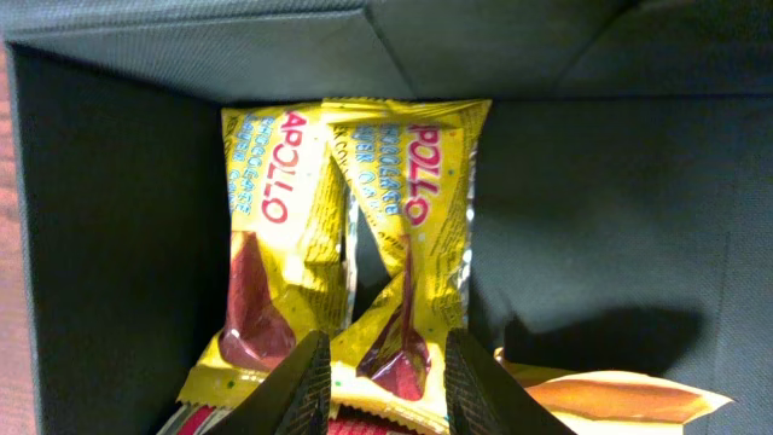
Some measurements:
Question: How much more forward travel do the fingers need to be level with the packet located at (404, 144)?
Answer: about 3.9 centimeters

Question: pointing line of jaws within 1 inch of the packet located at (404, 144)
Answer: no

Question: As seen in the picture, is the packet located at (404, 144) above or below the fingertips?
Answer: above

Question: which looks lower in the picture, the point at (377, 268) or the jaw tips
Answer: the jaw tips

